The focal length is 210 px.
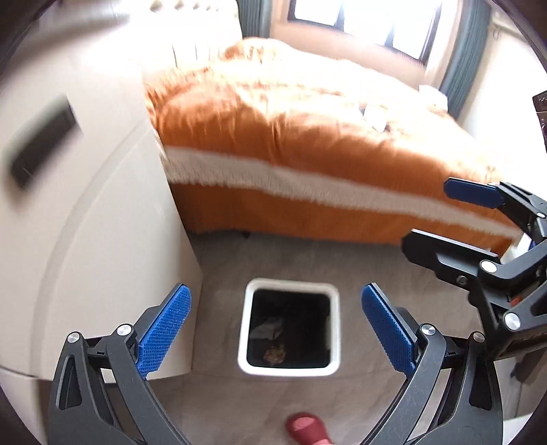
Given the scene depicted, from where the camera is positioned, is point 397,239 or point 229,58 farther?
point 229,58

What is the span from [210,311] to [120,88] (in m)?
0.686

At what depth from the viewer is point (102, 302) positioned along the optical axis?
164 millimetres

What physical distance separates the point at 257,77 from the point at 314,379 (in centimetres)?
109.9

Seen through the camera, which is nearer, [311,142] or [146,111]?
[146,111]

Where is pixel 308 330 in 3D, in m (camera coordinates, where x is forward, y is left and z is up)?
(0.581, -0.105, -0.305)

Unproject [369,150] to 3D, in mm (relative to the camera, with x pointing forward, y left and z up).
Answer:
(466, -239, 197)

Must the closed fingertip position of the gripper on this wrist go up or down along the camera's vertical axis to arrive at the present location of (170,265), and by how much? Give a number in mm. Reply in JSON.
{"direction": "down", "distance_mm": 37}

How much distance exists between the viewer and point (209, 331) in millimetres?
629

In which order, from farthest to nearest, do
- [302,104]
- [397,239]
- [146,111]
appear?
[397,239]
[302,104]
[146,111]

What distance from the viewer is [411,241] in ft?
0.293

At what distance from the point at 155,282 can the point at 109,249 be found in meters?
0.143

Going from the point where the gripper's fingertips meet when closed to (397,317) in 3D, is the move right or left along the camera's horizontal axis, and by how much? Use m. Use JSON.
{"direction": "right", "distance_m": 0.054}

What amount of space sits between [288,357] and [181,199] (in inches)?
22.09

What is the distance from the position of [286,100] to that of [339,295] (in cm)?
70.1

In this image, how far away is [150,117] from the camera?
0.388 metres

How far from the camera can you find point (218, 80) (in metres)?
0.584

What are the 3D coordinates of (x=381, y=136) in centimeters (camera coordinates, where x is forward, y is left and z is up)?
(49.7, -30.2, 26.2)

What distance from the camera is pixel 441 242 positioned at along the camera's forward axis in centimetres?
7.5

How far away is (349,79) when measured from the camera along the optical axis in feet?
2.962

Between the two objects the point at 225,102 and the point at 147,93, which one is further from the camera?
the point at 225,102

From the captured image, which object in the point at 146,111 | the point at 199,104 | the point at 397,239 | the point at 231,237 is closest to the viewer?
the point at 146,111

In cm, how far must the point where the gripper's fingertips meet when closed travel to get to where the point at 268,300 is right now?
41.6

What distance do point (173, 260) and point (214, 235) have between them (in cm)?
46.2

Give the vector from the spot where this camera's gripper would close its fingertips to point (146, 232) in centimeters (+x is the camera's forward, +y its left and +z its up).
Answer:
(14.2, 18.9, 2.9)

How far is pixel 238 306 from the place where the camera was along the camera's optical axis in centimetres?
69.6

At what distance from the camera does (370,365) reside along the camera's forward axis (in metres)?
0.601
